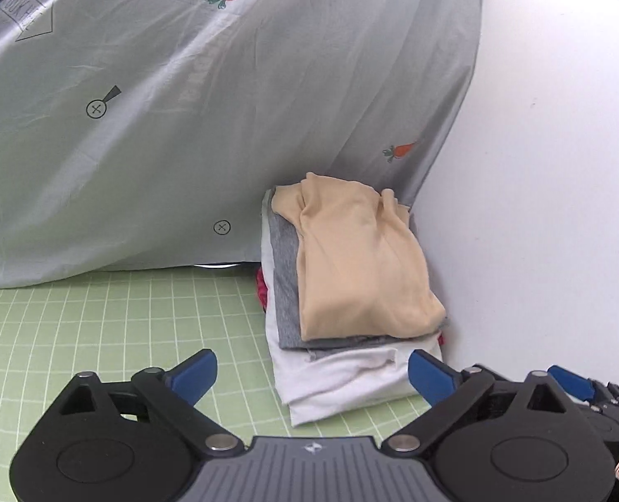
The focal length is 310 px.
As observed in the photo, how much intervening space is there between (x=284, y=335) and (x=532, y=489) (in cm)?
30.3

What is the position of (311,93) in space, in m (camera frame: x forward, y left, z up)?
(0.394, -0.002, 0.224)

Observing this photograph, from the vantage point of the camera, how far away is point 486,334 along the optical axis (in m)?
0.389

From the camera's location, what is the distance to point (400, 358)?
33.6 centimetres

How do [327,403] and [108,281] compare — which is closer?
[327,403]

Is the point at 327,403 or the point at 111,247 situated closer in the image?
the point at 327,403

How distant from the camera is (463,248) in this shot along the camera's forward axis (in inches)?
17.71

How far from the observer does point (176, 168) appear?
0.397 metres

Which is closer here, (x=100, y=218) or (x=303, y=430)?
(x=303, y=430)

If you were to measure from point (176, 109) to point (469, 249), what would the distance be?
467 mm

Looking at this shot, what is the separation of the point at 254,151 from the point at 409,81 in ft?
0.873

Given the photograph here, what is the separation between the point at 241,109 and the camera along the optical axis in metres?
0.378

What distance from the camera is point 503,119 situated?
367 mm

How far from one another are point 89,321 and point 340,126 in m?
0.460

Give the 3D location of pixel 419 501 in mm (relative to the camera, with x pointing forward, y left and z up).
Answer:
(38, -20, -43)

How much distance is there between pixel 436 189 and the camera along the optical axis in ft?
1.675

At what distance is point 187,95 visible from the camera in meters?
0.336

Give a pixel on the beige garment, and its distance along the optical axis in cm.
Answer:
[354,260], 34.6 cm
